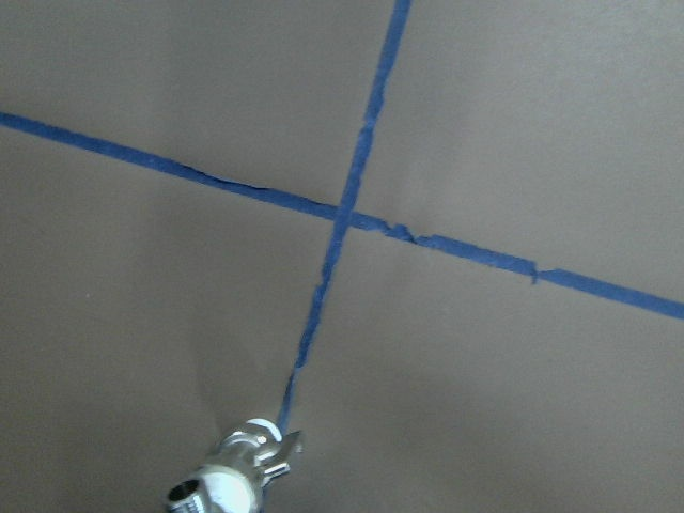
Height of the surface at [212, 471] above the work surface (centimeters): 8.0
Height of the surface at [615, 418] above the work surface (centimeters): 0.0
